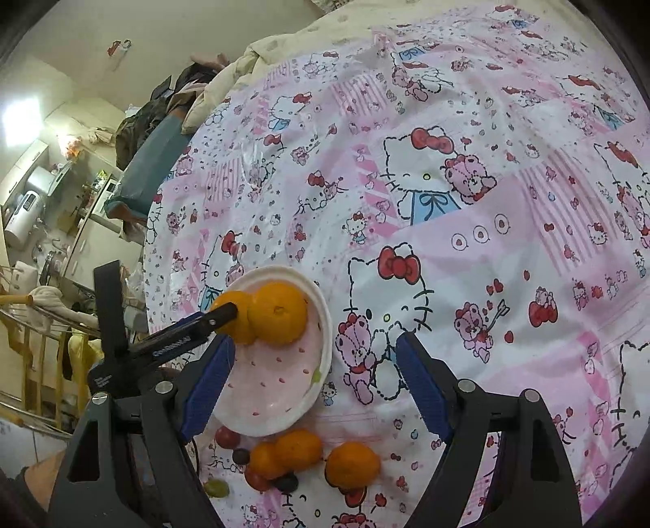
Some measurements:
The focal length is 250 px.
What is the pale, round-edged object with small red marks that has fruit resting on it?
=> A plate
Taking 18 inches as the threshold, is the red fruit @ (228, 437) beyond it from the camera?
=> nope
What's the depth of pixel (258, 294) in this frame?
=> It's roughly 10 inches from the lens.
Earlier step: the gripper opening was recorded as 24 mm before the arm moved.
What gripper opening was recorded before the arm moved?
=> 24 mm
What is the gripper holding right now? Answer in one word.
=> Nothing
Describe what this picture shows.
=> An open robot gripper reaches over a table with a pink and white Hello Kitty cloth, where orange citrus fruits sit on and beside a plate near some small red, green and dark fruits.
